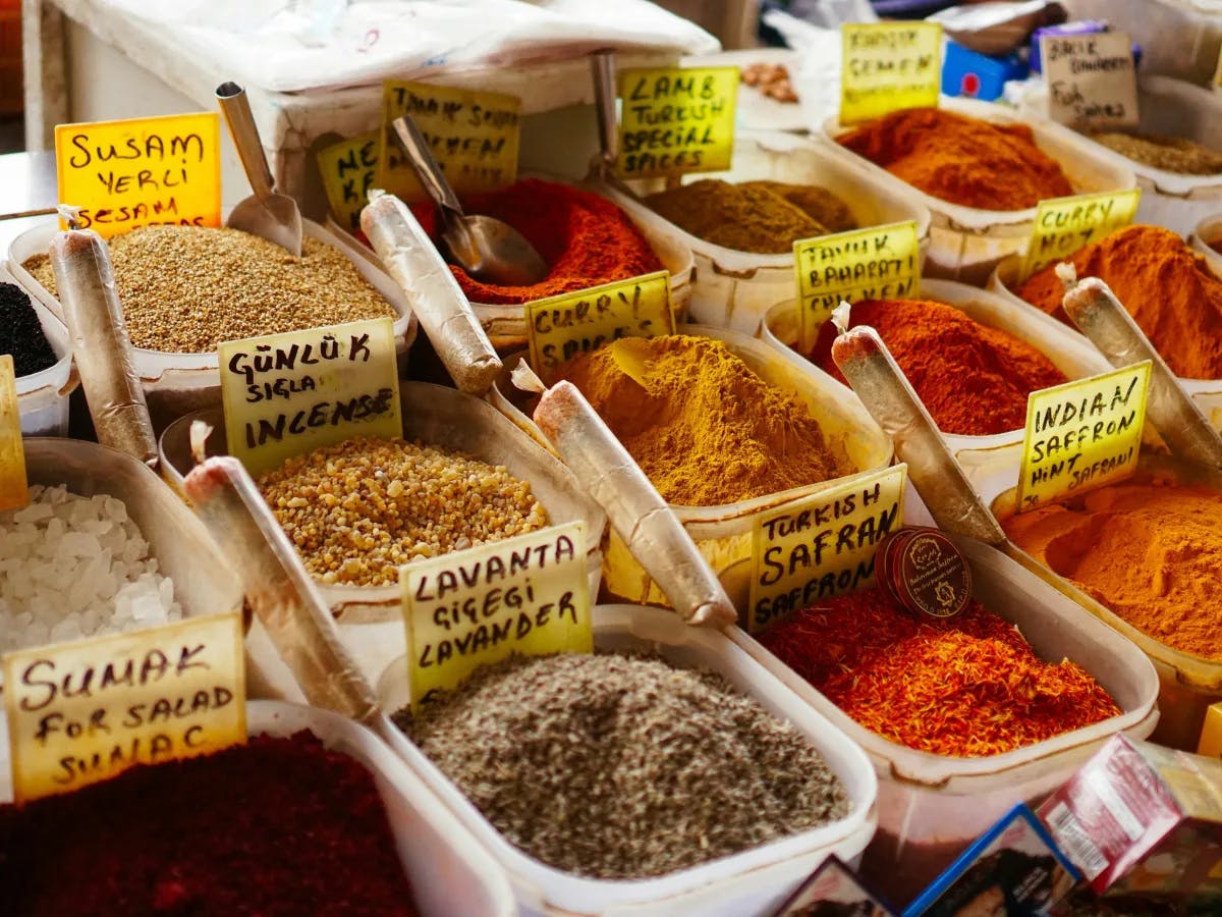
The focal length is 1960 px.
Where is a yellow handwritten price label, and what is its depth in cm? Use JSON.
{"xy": [494, 605], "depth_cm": 100.1}
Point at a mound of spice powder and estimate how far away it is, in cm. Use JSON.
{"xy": [936, 677], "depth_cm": 104.9}
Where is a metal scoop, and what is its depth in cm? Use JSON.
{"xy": [261, 178], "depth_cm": 129.2}
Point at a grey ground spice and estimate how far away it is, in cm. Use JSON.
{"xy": [625, 763], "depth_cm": 94.2}
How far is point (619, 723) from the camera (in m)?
0.958
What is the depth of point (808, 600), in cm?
113.2
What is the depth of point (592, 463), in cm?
105.8
